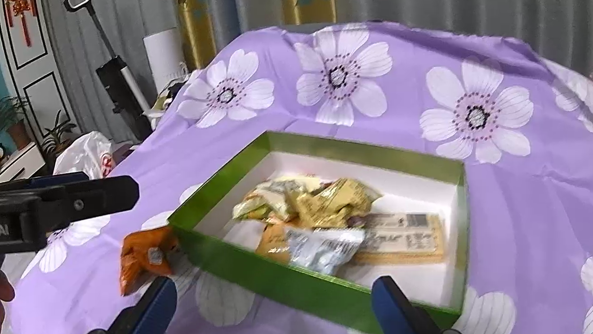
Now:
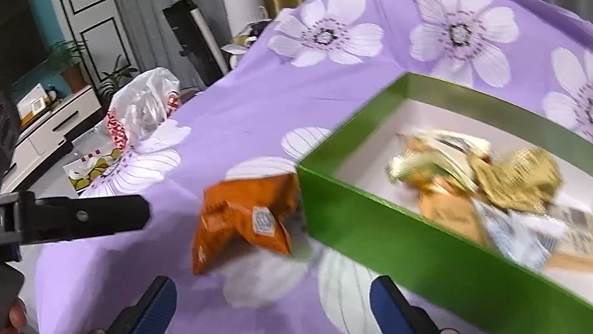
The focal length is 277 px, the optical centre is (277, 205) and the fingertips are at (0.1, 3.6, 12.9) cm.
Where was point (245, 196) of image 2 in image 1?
[144, 241]
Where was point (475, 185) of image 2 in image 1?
[288, 216]
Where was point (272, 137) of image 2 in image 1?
[174, 195]
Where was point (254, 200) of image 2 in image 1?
[150, 243]
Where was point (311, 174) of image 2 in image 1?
[176, 226]
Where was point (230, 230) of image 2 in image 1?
[137, 264]
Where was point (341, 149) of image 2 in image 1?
[207, 200]
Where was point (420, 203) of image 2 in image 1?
[264, 232]
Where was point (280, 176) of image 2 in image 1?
[164, 227]
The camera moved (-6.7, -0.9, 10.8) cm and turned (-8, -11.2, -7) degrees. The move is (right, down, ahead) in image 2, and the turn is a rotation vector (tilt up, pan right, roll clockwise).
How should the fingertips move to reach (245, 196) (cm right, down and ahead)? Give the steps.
Same point in image 1: (144, 241)
Lens distortion: too large to triangulate
Depth by eye ≈ 18.8 cm
Right of the camera = (x - centre x) × depth / focal length = (245 - 277) × 18.8 / 277 = -2.2 cm
Down from the camera = (y - centre y) × depth / focal length = (196 - 205) × 18.8 / 277 = -0.6 cm
Offset = (right, down, depth) - fingertips = (-2.2, -0.6, 18.8) - (0.1, 3.6, 12.9) = (-2.3, -4.2, 5.9) cm
Would the fingertips close on that exact spot? no
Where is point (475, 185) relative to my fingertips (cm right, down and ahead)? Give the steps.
Same point in image 1: (288, 216)
Lens distortion: too large to triangulate
Depth by eye ≈ 14.5 cm
Right of the camera ≈ 12.9 cm
Down from the camera ≈ -1.3 cm
Offset = (right, down, depth) - fingertips = (12.9, -1.3, 14.5) - (0.1, 3.6, 12.9) = (12.8, -4.9, 1.6) cm
Would the fingertips close on that exact spot? no
